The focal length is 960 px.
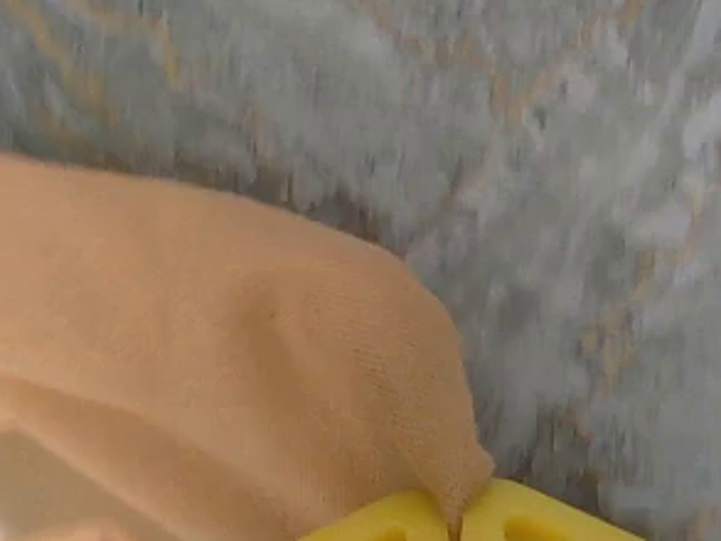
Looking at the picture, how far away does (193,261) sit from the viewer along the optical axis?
137 millimetres

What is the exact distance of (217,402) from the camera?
14.0 centimetres

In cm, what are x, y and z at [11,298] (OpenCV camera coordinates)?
(-5.1, 0.4, 14.8)

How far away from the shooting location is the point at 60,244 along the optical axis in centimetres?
14.5

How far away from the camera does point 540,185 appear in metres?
0.170

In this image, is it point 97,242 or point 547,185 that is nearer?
point 97,242

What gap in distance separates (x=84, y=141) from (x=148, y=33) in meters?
0.022

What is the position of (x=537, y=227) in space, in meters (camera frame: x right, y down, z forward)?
(0.032, -0.008, 0.171)

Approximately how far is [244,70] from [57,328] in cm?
5.4

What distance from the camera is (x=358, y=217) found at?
17.1cm

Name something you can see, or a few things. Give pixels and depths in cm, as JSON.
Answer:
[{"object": "tan-orange cloth t-shirt", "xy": [45, 308], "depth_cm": 14.7}]

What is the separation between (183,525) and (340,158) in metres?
0.065

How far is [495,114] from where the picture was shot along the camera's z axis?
0.553ft

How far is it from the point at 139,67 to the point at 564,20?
0.248ft

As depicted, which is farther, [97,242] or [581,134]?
[581,134]

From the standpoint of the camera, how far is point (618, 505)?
0.176m

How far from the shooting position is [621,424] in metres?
0.175
